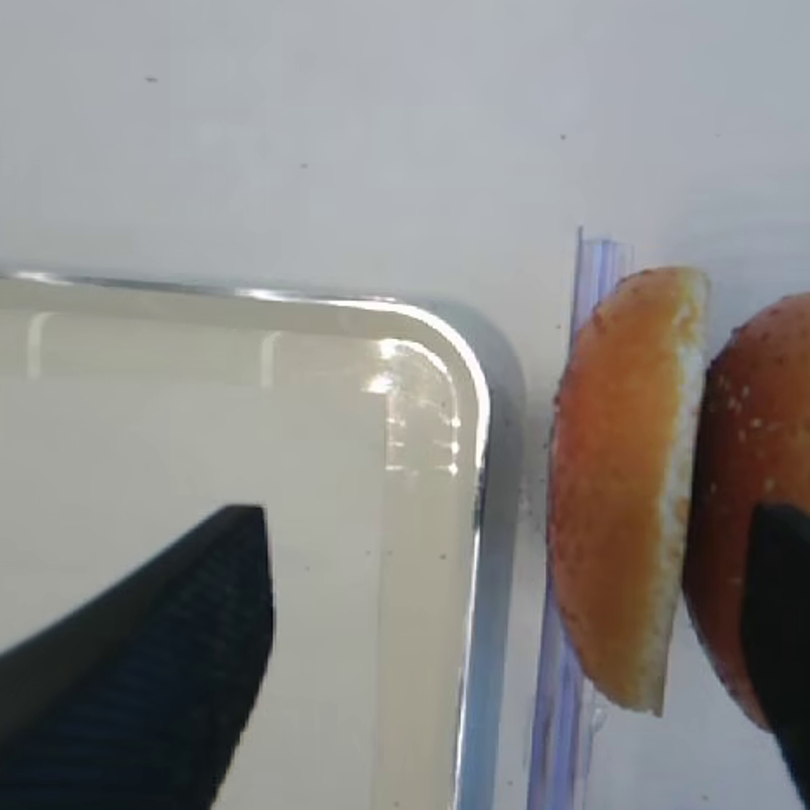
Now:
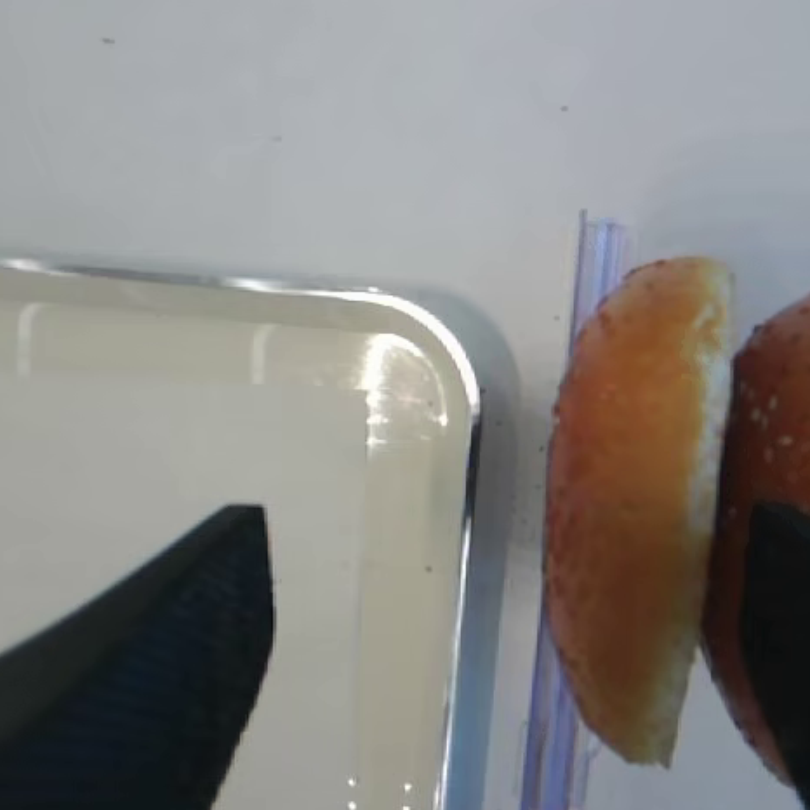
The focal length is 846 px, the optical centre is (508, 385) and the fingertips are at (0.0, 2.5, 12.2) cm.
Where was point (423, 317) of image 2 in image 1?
[437, 324]
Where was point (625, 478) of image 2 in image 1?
[613, 451]
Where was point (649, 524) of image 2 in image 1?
[634, 489]
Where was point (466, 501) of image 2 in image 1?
[477, 496]
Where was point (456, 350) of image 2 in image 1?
[468, 355]
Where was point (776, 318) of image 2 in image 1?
[751, 321]
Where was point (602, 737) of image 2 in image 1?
[598, 686]
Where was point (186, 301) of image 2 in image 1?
[201, 310]
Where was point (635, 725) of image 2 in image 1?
[627, 668]
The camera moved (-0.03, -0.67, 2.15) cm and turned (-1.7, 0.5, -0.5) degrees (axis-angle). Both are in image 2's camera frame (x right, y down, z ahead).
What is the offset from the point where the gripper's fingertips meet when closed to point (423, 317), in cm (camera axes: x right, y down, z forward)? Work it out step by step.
Same point in image 1: (437, 324)
Lens distortion: small
With the camera's turn undone = (437, 324) rotated by (1.7, -0.5, 0.5) degrees = (430, 298)
Disparity in y = 298 - 317 = -19 px
Pixels from centre = 298 - 385 = -87 px
Depth = (focal length * move down - pixels from centre * move ahead) / disparity = (846 * (-0.67) - (-87) * 2.15) / (-19) = (-566.82 - (-187.05)) / (-19) = -379.77 / (-19) = 20.0 cm
Right of the camera = (x - centre x) * depth / focal length = (423 - 508) * 20.0 / 846 = -2.0 cm
Down from the camera = (y - centre y) * depth / focal length = (317 - 385) * 20.0 / 846 = -1.6 cm
Offset = (right, down, depth) - fingertips = (-2.0, -1.6, 20.0) - (0.0, 2.5, 12.2) = (-2.0, -4.1, 7.8) cm
Would the fingertips close on that exact spot? no
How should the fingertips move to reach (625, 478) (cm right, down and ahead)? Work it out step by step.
Same point in image 1: (613, 451)
Lens distortion: small
With the camera's turn undone = (613, 451) rotated by (1.7, -0.5, 0.5) degrees = (605, 427)
Disparity in y = 427 - 478 = -51 px
Pixels from centre = 427 - 385 = 42 px
Depth = (focal length * move down - pixels from centre * move ahead) / disparity = (846 * (-0.67) - 42 * 2.15) / (-51) = (-566.82 - 90.3) / (-51) = -657.12 / (-51) = 12.9 cm
Right of the camera = (x - centre x) * depth / focal length = (625 - 508) * 12.9 / 846 = 1.8 cm
Down from the camera = (y - centre y) * depth / focal length = (478 - 385) * 12.9 / 846 = 1.4 cm
Offset = (right, down, depth) - fingertips = (1.8, 1.4, 12.9) - (0.0, 2.5, 12.2) = (1.8, -1.1, 0.7) cm
Would the fingertips close on that exact spot? maybe
